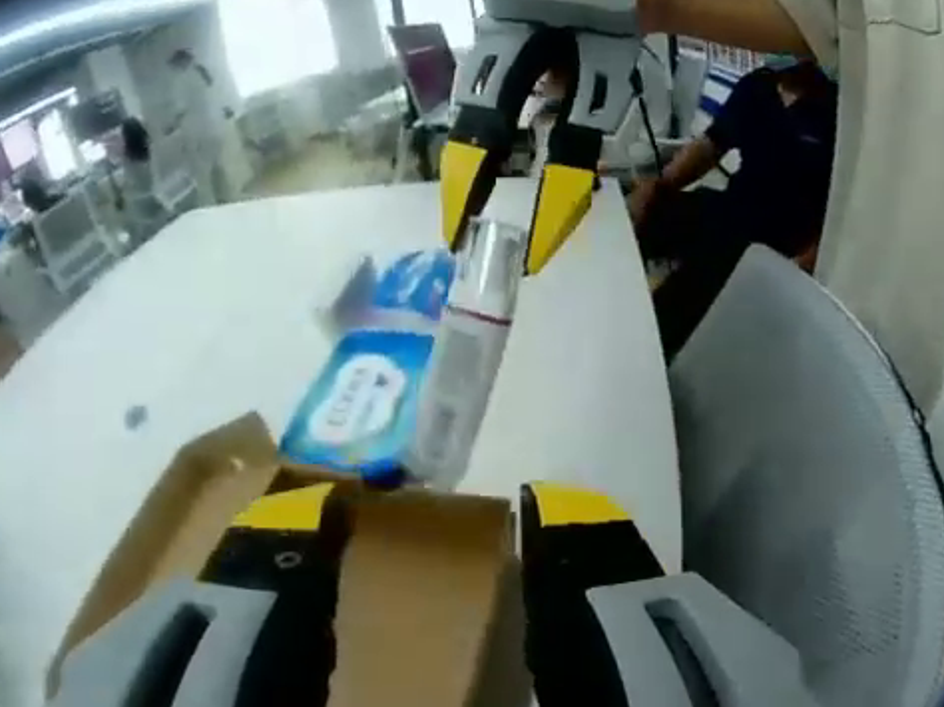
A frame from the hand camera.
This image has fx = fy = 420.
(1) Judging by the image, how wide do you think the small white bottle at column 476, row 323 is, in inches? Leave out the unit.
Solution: 1.1
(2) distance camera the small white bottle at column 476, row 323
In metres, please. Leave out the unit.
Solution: 0.170
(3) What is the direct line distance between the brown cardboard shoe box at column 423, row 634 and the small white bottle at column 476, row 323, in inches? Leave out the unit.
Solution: 8.7
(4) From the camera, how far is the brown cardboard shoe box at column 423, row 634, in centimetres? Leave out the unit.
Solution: 21.7
